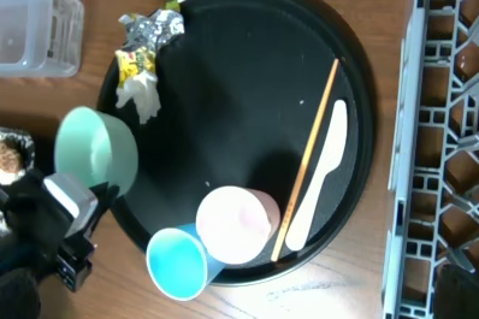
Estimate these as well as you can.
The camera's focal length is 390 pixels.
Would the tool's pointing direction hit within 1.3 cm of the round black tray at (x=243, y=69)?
no

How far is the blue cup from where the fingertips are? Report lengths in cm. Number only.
34.4

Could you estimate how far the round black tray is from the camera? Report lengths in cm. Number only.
47.6

